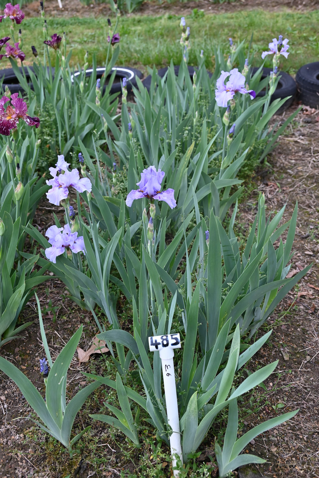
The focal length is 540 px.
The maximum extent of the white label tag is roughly 0.07 m.
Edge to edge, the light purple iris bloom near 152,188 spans 0.10 m.
